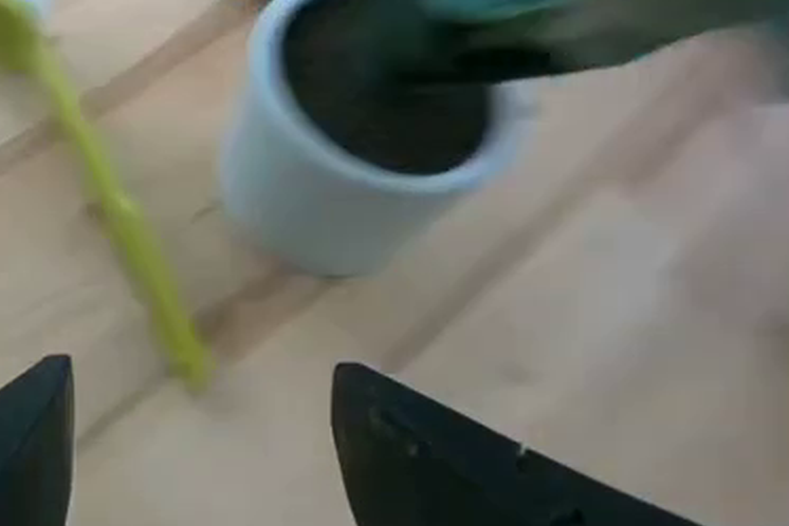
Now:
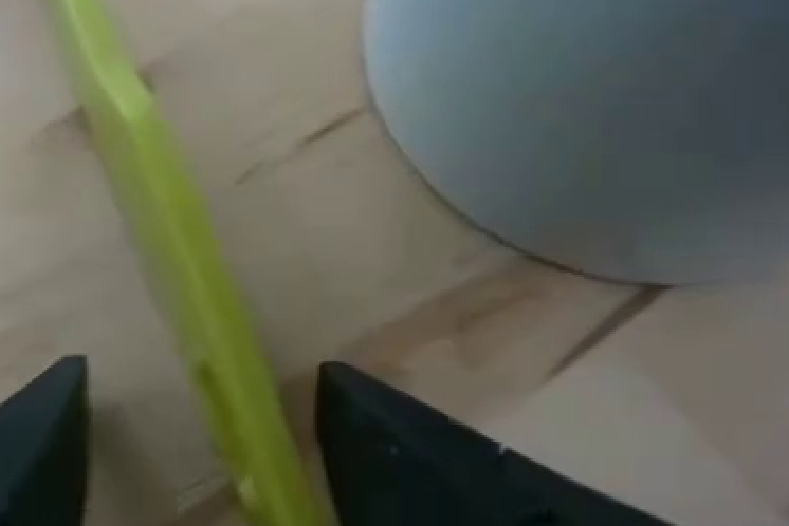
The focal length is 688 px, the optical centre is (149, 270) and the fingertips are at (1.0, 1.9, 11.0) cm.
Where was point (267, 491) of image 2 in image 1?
[189, 357]
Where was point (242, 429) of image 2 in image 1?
[178, 339]
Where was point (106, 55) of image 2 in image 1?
[106, 181]
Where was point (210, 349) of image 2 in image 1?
[162, 305]
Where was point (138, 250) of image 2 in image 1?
[124, 269]
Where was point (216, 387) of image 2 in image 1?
[168, 324]
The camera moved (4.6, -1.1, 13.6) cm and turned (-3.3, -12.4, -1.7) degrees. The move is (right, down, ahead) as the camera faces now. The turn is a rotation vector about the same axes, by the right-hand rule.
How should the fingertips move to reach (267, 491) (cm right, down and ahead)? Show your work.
Same point in image 1: (189, 357)
Lens distortion: small
Without the rotation = (189, 357) rotated by (3.3, 12.4, 1.7) degrees = (340, 323)
Disparity in y = 323 − 491 = -168 px
Pixels from centre = 323 − 270 = 53 px
Depth = (focal length × move down − pixels from centre × move ahead) / disparity = (688 × (-1.1) − 53 × 13.6) / (-168) = (-756.8 − 720.8) / (-168) = -1477.6 / (-168) = 8.8 cm
Right of the camera = (x − centre x) × depth / focal length = (267 − 149) × 8.8 / 688 = 1.5 cm
Down from the camera = (y − centre y) × depth / focal length = (491 − 270) × 8.8 / 688 = 2.8 cm
Offset = (right, down, depth) − fingertips = (1.5, 2.8, 8.8) − (1.0, 1.9, 11.0) = (0.5, 0.9, -2.2) cm
Would the fingertips close on that exact spot? yes
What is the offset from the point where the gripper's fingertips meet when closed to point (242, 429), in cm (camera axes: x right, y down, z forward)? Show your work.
Same point in image 1: (178, 339)
Lens distortion: small
Without the rotation = (178, 339) rotated by (3.3, 12.4, 1.7) degrees = (329, 304)
Disparity in y = 304 − 429 = -125 px
Pixels from centre = 304 − 270 = 34 px
Depth = (focal length × move down − pixels from centre × move ahead) / disparity = (688 × (-1.1) − 34 × 13.6) / (-125) = (-756.8 − 462.4) / (-125) = -1219.2 / (-125) = 9.8 cm
Right of the camera = (x − centre x) × depth / focal length = (242 − 149) × 9.8 / 688 = 1.3 cm
Down from the camera = (y − centre y) × depth / focal length = (429 − 270) × 9.8 / 688 = 2.3 cm
Offset = (right, down, depth) − fingertips = (1.3, 2.3, 9.8) − (1.0, 1.9, 11.0) = (0.3, 0.4, -1.2) cm
Would the fingertips close on that exact spot? yes
